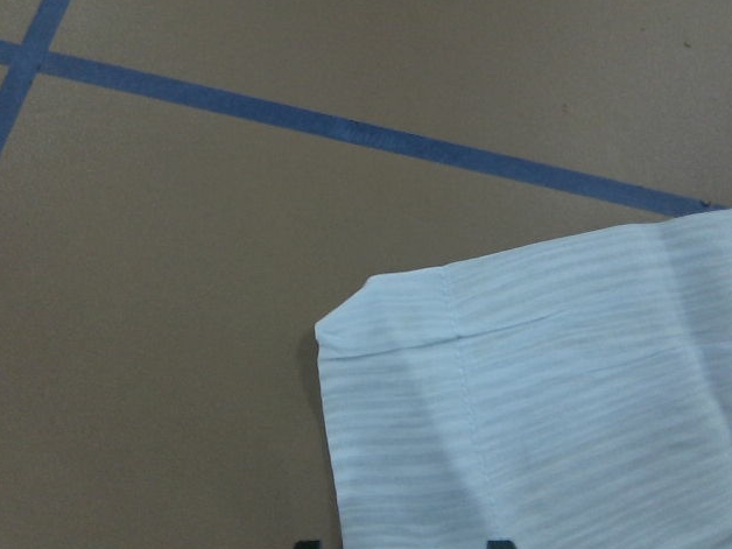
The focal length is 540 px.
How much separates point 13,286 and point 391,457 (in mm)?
135

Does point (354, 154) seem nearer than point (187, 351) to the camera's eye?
No

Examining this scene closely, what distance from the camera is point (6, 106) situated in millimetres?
194

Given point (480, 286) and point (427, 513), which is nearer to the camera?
point (427, 513)

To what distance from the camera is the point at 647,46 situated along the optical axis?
0.232 metres

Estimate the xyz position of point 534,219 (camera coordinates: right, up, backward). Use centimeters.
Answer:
(6.3, 2.1, -20.3)

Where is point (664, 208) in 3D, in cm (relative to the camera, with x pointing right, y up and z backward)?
(11.6, 2.6, -21.1)

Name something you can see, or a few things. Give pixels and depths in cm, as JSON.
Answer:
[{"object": "cuff", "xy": [553, 402], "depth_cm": 18.2}]

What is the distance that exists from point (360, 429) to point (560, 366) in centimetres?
7.2

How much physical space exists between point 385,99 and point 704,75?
0.459 feet

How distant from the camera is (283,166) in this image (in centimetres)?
19.9

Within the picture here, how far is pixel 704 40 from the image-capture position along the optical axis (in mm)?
237

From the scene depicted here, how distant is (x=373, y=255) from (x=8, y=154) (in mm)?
133

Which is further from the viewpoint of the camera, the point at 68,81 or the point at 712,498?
the point at 68,81

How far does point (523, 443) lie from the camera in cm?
17.6

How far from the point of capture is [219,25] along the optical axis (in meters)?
0.213

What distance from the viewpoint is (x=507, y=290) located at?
0.192 m

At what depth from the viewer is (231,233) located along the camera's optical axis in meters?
0.189
